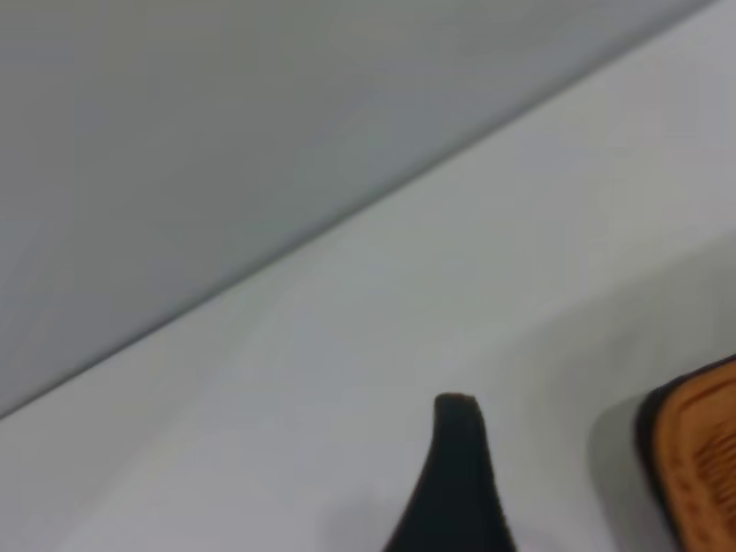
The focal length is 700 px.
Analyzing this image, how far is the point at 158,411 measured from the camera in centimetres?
57.3

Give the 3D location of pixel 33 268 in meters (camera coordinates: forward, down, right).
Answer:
(0.478, -0.011, -0.229)

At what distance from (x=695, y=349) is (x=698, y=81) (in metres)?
0.24

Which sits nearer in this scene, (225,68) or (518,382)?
(225,68)

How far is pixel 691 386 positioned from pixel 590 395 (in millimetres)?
126

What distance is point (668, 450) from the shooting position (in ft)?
1.29

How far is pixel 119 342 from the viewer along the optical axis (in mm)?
599

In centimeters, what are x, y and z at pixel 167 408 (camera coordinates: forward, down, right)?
(57.3, 10.1, -16.9)

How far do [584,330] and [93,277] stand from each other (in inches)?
14.68

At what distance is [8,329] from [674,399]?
0.45 meters

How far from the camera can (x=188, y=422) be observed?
567 millimetres

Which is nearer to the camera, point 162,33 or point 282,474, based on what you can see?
point 162,33

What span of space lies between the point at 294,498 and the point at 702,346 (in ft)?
1.08

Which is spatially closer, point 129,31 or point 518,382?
point 129,31

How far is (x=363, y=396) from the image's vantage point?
1.827 feet

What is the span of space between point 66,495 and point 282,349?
20.2 cm

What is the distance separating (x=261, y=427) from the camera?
21.98 inches

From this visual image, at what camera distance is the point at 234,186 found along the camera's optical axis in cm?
51.5

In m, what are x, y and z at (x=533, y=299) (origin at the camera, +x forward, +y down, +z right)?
(0.566, 0.012, 0.126)

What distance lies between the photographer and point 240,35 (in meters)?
0.41

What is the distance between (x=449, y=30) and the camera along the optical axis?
0.50 metres
